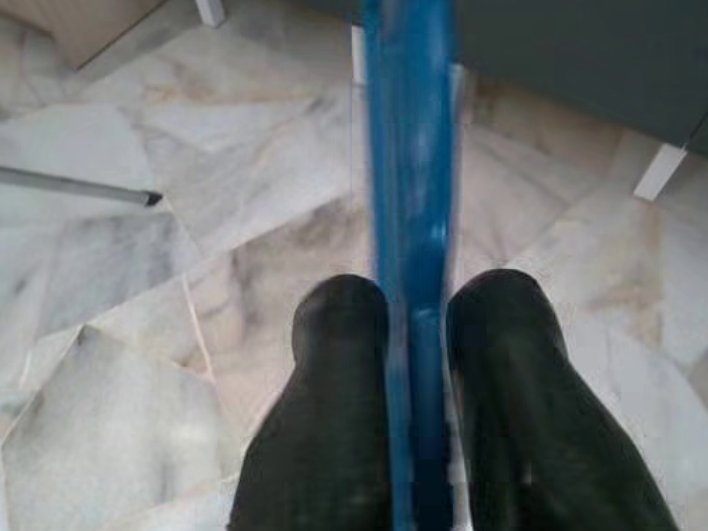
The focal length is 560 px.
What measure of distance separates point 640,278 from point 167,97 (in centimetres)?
91.0

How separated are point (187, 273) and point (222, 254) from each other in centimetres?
6.3

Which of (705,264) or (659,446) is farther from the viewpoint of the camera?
(705,264)

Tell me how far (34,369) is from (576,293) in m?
0.818

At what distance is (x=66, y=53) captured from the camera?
1124 millimetres

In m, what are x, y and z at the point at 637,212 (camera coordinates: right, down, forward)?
(0.474, -0.089, 0.921)

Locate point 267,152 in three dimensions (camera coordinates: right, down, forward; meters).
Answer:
(-0.154, -0.202, 1.024)

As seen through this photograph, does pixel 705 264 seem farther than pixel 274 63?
No

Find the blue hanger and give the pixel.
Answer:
(410,198)

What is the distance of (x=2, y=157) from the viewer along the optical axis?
41.09 inches

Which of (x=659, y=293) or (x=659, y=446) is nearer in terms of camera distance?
(x=659, y=446)

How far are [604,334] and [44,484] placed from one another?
807mm

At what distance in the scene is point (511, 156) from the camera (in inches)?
39.08

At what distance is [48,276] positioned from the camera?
2.989 feet

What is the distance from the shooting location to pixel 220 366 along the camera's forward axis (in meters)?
0.819

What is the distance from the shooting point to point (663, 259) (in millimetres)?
874

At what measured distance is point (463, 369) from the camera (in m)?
0.084

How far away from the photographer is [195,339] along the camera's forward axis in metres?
0.842
